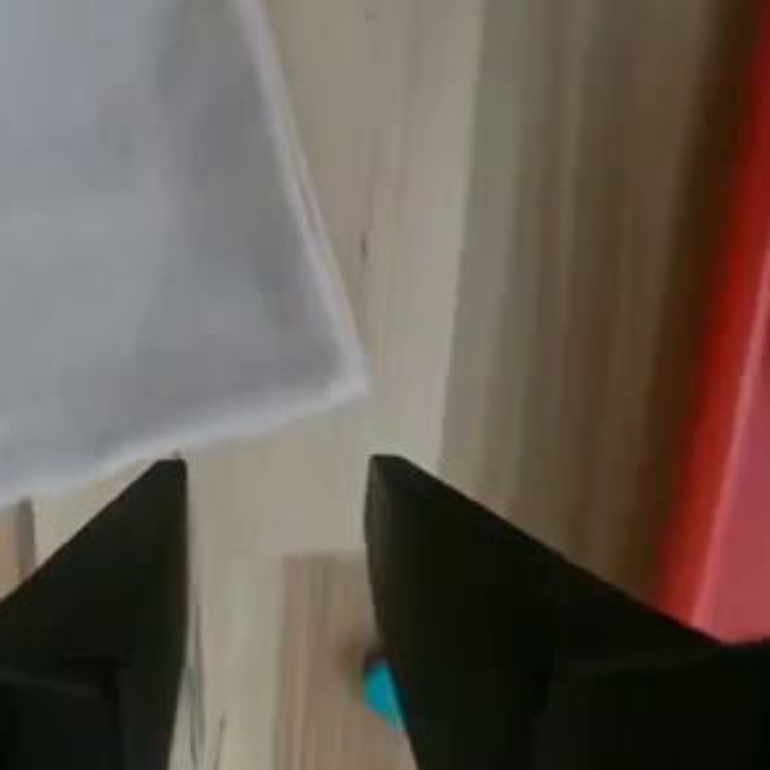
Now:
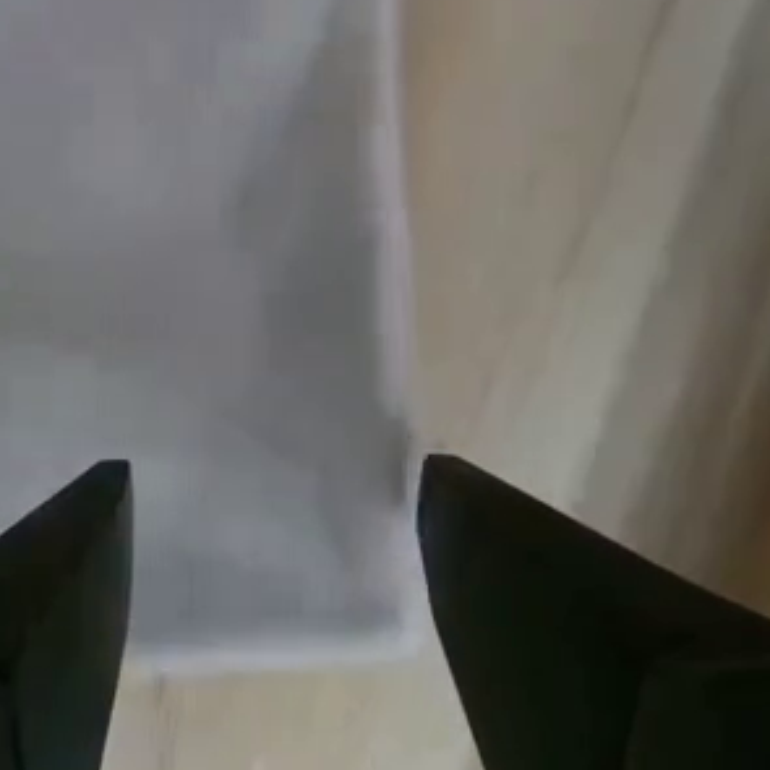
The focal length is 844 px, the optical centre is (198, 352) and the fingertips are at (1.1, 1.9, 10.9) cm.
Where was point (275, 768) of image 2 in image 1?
[279, 535]
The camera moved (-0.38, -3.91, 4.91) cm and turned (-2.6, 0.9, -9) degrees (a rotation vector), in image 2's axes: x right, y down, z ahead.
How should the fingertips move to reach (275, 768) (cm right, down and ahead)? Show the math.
In image 1: (279, 535)
Lens distortion: small
Corrected for the turn = (279, 535) rotated by (2.6, -0.9, 9) degrees = (239, 504)
Disparity in y = 504 - 768 = -264 px
Pixels from centre = 504 - 352 = 152 px
Depth = (focal length × move down - pixels from centre × move ahead) / disparity = (844 × (-3.91) - 152 × 4.91) / (-264) = (-3300.04 - 746.32) / (-264) = -4046.36 / (-264) = 15.3 cm
Right of the camera = (x - centre x) × depth / focal length = (275 - 198) × 15.3 / 844 = 1.4 cm
Down from the camera = (y - centre y) × depth / focal length = (768 - 352) × 15.3 / 844 = 7.5 cm
From the fingertips = (right, down, depth) - fingertips = (1.4, 7.5, 15.3) - (1.1, 1.9, 10.9) = (0.3, 5.6, 4.4) cm
Between the fingers? no
